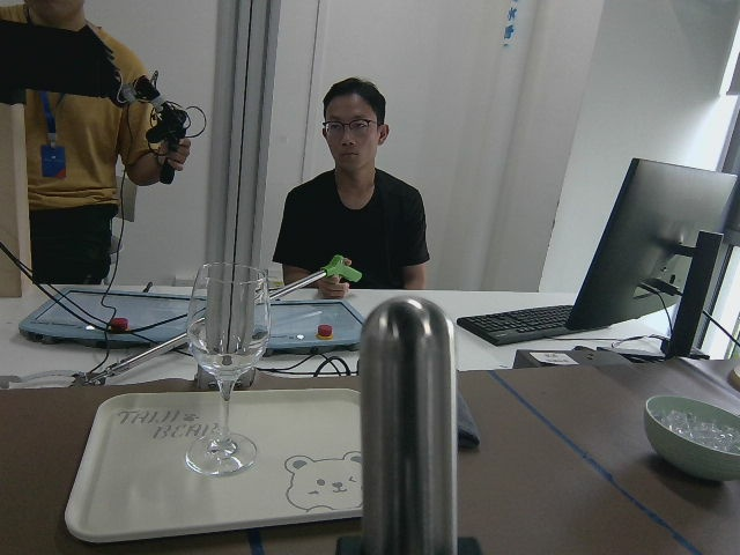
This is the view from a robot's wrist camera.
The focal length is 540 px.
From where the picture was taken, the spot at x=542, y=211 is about 8 feet away.
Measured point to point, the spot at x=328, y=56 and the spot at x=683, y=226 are 6 feet apart.
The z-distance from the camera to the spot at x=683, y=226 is 4 feet.
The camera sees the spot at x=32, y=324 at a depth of 3 feet.
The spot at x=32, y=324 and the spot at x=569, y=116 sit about 7 feet from each other.
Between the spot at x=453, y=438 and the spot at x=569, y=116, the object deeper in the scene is the spot at x=569, y=116.
